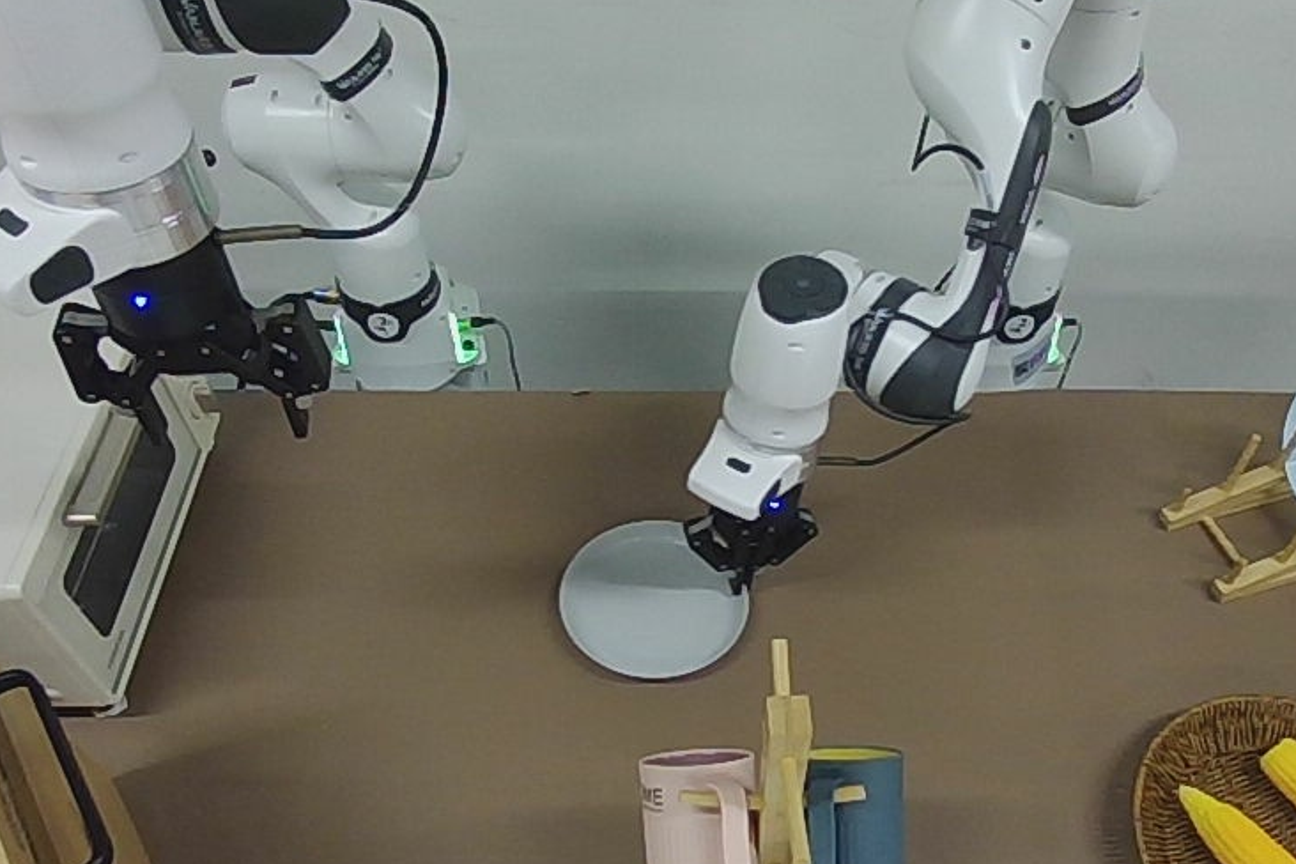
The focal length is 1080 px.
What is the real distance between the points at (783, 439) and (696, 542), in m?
0.161
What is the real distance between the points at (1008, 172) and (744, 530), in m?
0.369
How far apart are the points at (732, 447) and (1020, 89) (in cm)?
34.6
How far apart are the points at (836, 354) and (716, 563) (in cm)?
26.7
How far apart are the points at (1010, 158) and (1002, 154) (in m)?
0.006
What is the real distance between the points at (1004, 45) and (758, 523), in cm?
41.8
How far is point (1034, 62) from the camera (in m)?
0.818
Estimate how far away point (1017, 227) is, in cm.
84.1
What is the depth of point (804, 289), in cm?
80.8
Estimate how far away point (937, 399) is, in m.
0.865
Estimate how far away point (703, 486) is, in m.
0.886
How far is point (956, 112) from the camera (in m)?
0.825
